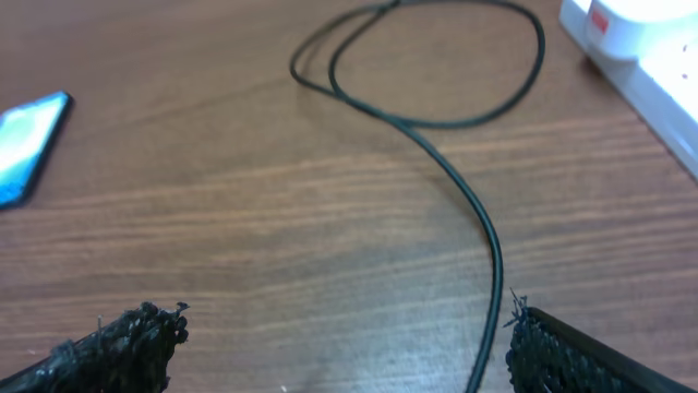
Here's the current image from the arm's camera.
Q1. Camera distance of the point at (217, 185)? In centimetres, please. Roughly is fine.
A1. 25

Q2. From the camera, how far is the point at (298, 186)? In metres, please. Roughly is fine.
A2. 0.24

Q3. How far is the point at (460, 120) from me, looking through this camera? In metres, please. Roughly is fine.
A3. 0.24

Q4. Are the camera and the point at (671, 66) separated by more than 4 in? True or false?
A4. true

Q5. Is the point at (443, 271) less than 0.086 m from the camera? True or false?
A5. false

